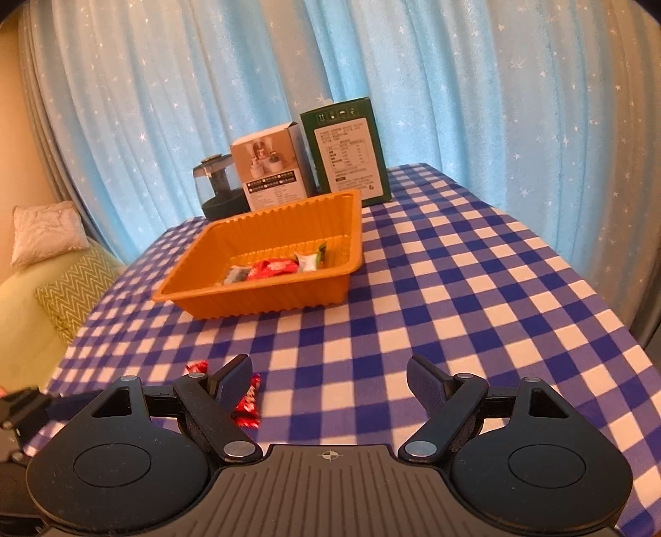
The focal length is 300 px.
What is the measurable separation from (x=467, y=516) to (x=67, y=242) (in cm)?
164.4

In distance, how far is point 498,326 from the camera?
0.876 ft

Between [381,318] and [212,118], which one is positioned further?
[212,118]

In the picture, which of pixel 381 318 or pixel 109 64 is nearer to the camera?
pixel 381 318

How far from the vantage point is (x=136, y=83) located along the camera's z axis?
796 millimetres

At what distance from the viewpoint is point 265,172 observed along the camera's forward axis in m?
0.621

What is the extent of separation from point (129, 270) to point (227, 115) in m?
0.558

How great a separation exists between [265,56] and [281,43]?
18.4cm

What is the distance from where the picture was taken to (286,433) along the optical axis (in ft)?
0.775

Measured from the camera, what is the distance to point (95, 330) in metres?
0.461

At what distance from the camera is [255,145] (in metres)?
0.588

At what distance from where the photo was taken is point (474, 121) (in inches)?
27.47

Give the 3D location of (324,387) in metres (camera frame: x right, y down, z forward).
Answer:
(-0.005, 0.092, 0.270)

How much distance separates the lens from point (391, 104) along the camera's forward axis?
2.321 ft

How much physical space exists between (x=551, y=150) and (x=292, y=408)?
899 millimetres

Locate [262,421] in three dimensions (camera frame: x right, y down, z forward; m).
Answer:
(-0.059, 0.120, 0.251)

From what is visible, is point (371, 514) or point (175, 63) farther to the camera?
point (175, 63)

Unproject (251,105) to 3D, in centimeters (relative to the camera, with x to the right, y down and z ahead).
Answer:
(-24.3, -56.2, 82.5)

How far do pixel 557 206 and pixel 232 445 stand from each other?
1.005 meters

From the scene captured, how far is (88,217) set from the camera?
1225 millimetres

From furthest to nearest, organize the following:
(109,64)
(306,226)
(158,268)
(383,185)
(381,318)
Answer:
(109,64), (158,268), (383,185), (306,226), (381,318)

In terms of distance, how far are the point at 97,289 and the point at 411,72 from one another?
4.686 ft

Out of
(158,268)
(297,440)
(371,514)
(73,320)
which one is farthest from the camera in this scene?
(73,320)
